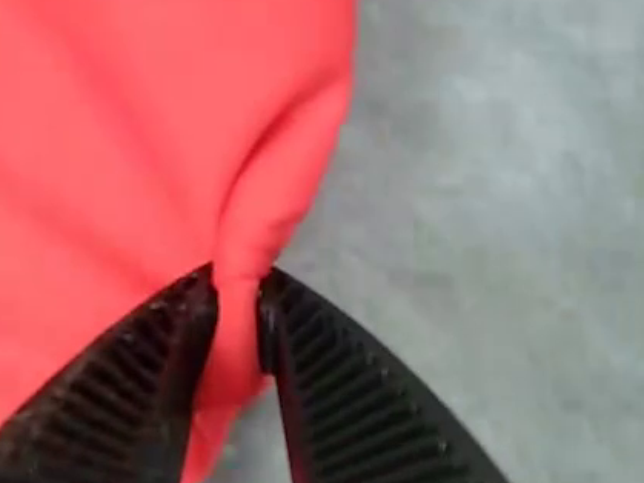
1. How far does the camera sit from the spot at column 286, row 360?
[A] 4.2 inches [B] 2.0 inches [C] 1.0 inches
[A]
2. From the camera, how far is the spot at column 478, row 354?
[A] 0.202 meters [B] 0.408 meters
[A]
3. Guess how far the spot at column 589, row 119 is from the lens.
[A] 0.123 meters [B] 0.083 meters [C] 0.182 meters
[C]
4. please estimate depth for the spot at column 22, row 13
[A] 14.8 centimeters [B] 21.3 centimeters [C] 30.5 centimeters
[A]
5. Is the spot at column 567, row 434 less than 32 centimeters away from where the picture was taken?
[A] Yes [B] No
[A]
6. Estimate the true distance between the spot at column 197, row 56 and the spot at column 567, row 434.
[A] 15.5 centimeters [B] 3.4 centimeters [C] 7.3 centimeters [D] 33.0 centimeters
[A]
